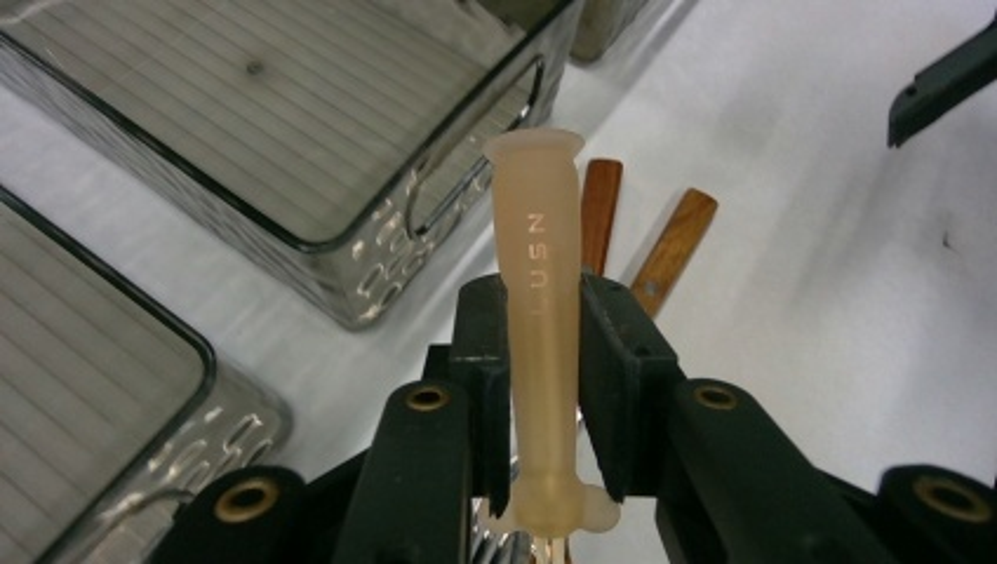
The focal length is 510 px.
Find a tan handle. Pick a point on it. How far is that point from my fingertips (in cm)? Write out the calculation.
Where the fingertips would meet: pixel (541, 316), depth ≈ 11.4 cm
Tan handle: pixel (666, 262), depth ≈ 21.7 cm
Ahead = object depth - fingertip depth = 21.7 - 11.4 = 10.3 cm
Right of the fingertips ≈ 6.2 cm
Down from the fingertips ≈ -1.6 cm
Distance = √(ahead² + right² + down²) = √(10.3² + 6.2² + (-1.6)²) = 12.1 cm
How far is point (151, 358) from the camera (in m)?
0.189
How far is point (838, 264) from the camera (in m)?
0.239
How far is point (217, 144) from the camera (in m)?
0.228
